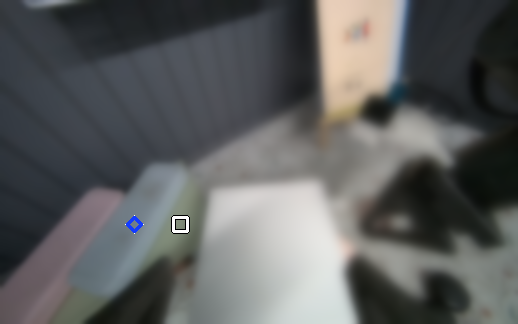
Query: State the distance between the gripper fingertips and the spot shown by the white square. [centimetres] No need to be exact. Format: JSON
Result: {"result_cm": 24}
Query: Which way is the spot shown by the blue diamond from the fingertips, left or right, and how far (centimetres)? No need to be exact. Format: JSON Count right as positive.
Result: {"right_cm": -19}
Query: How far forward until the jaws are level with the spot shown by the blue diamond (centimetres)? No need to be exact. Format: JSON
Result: {"result_cm": 14}
